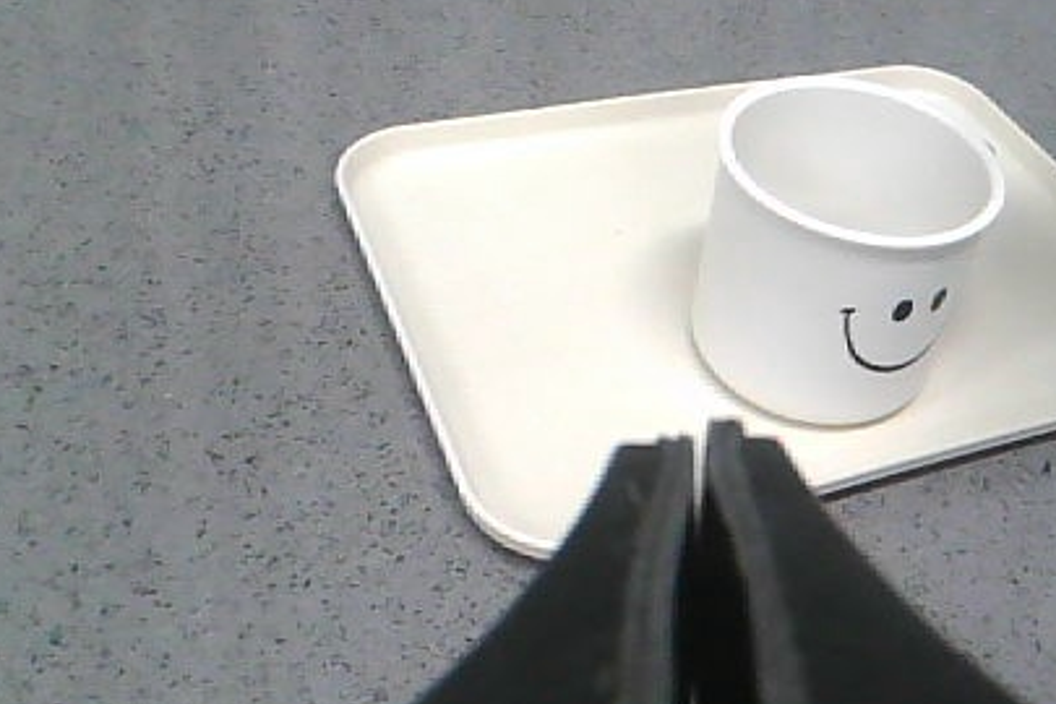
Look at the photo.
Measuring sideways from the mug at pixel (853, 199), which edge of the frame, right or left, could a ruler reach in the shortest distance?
right
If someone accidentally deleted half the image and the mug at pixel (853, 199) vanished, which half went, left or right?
right
